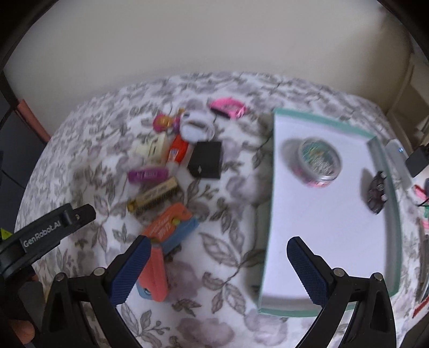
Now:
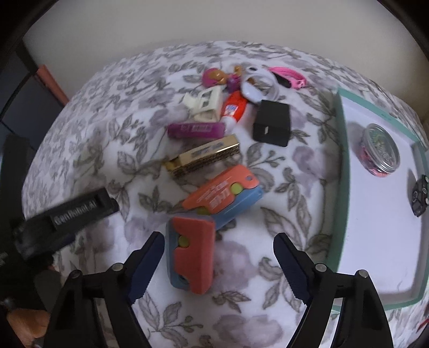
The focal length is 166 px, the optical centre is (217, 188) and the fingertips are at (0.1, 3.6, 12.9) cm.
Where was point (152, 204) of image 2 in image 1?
[123, 237]
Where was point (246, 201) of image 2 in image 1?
[185, 230]
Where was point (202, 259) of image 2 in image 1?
[154, 275]
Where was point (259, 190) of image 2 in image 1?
[194, 221]
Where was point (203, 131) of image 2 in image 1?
[151, 177]
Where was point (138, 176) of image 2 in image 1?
[111, 216]
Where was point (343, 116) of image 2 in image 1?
[274, 138]
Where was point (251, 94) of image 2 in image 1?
[189, 136]
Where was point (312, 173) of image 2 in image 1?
[243, 199]
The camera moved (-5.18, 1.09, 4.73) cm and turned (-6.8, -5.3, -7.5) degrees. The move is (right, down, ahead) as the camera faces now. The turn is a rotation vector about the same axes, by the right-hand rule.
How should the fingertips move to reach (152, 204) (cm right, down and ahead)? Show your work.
Match in image 1: (123, 237)
Lens distortion: too large to triangulate
Estimated depth ≈ 17.6 cm
Right of the camera ≈ -7.3 cm
Down from the camera ≈ 1.7 cm
Offset = (right, down, depth) − fingertips = (-7.3, 1.7, 17.6) − (0.1, 3.6, 12.9) = (-7.4, -1.9, 4.7) cm
Between the fingers? no
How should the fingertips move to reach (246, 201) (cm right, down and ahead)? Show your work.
Match in image 1: (185, 230)
Lens distortion: small
Without the rotation = (185, 230) rotated by (6.8, 5.3, 7.5) degrees = (197, 206)
Parallax in x = 197 − 246 = -49 px
Pixels from centre = 197 − 217 = -20 px
Depth = (focal length × move right − pixels from centre × move ahead) ÷ parallax = (166 × (-5.18) − (-20) × 4.73) ÷ (-49) = (-859.88 − (-94.6)) ÷ (-49) = -765.28 ÷ (-49) = 15.6 cm
Right of the camera = (x − centre x) × depth ÷ focal length = (246 − 217) × 15.6 ÷ 166 = 2.7 cm
Down from the camera = (y − centre y) × depth ÷ focal length = (201 − 188) × 15.6 ÷ 166 = 1.2 cm
Offset = (right, down, depth) − fingertips = (2.7, 1.2, 15.6) − (0.1, 3.6, 12.9) = (2.6, -2.4, 2.7) cm
Between the fingers? no
